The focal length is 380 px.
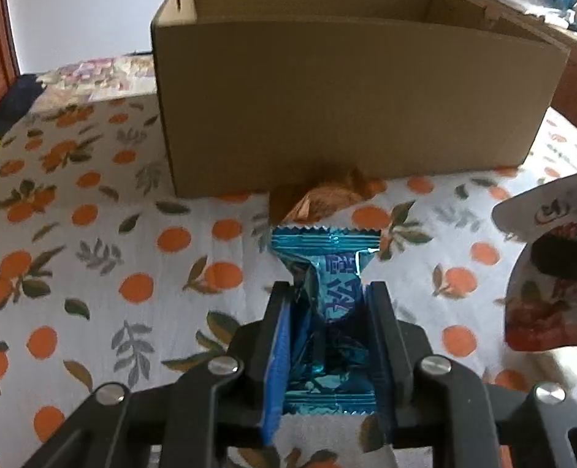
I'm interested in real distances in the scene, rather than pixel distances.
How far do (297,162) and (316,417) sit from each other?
0.523 feet

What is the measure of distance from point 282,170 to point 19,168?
241 mm

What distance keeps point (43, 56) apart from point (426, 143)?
2.210 m

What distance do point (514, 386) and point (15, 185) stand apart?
38.0 cm

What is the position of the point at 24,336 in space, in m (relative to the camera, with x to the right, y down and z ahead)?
(-0.150, 0.061, 0.169)

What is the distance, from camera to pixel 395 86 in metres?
0.213

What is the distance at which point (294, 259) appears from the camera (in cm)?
11.7

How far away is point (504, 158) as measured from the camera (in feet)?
0.940

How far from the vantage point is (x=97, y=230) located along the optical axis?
22.9 cm

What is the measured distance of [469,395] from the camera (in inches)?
2.59

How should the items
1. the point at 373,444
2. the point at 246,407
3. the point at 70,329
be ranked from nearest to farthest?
the point at 246,407 → the point at 373,444 → the point at 70,329

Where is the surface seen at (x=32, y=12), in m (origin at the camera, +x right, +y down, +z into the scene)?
(-1.430, -1.115, 1.411)

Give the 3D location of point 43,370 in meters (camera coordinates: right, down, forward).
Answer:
(-0.130, 0.074, 0.158)

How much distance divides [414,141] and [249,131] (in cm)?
11.9

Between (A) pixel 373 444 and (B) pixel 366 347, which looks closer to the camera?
(B) pixel 366 347

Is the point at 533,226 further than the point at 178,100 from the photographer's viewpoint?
No

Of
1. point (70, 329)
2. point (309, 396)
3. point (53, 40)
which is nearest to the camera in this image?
point (309, 396)

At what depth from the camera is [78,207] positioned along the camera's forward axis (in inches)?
9.54

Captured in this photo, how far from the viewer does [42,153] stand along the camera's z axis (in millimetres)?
288

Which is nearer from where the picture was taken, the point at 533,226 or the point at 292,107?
the point at 533,226

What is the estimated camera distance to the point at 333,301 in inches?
4.46

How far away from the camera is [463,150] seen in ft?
0.884

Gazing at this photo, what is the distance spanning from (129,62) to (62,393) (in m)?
1.167
